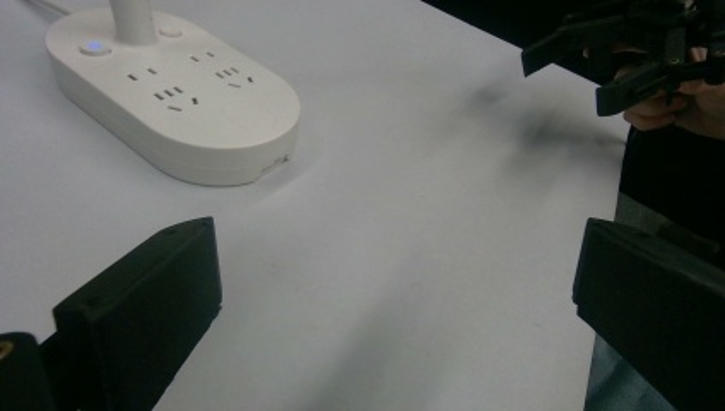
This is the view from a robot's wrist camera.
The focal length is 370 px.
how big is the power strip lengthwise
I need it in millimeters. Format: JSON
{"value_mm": 173}
